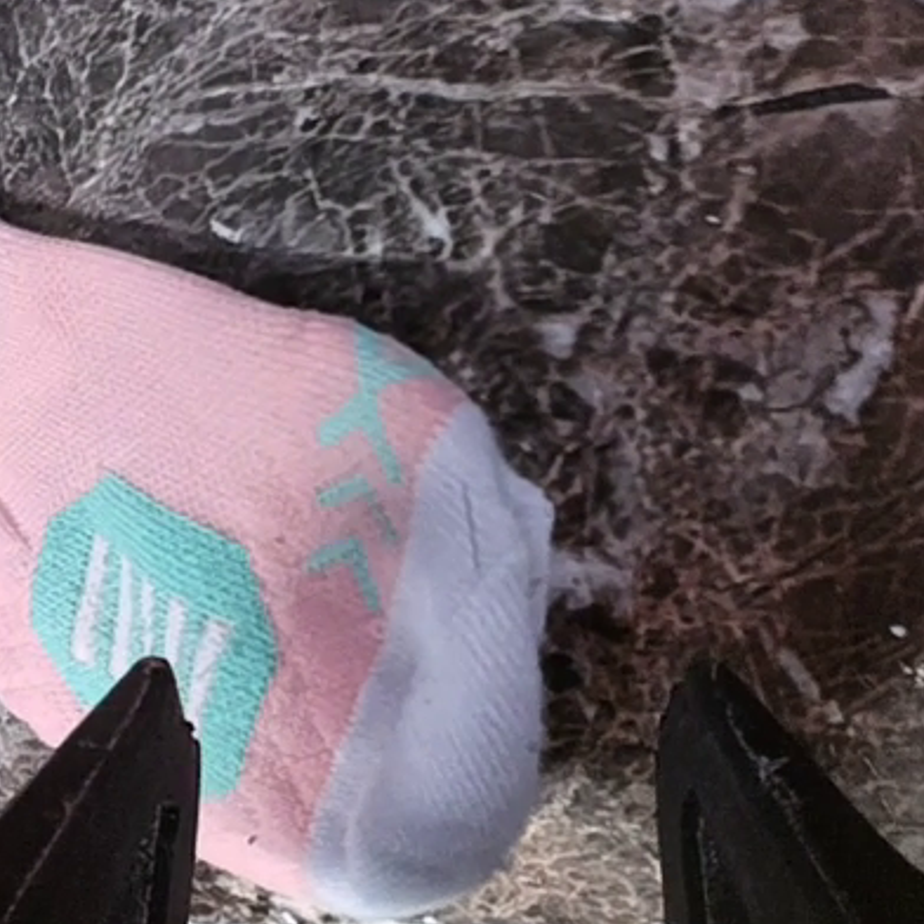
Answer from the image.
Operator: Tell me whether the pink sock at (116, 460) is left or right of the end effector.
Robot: Left.
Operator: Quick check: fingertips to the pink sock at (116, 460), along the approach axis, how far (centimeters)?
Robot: Approx. 4.4cm.
